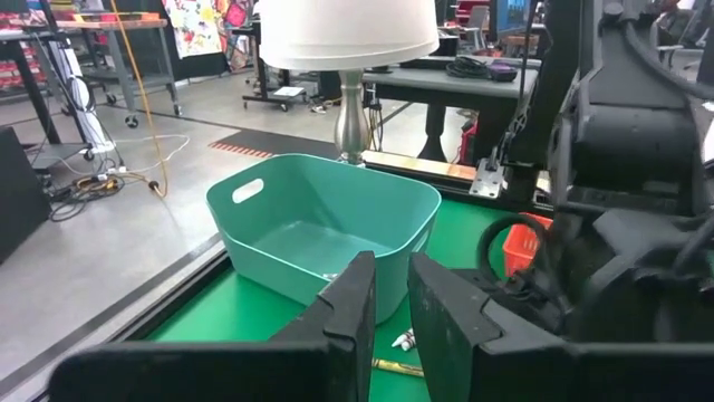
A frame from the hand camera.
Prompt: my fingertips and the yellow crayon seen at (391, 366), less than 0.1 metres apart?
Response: no

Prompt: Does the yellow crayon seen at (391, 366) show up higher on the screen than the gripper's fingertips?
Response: no

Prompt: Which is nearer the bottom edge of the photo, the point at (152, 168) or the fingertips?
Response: the fingertips

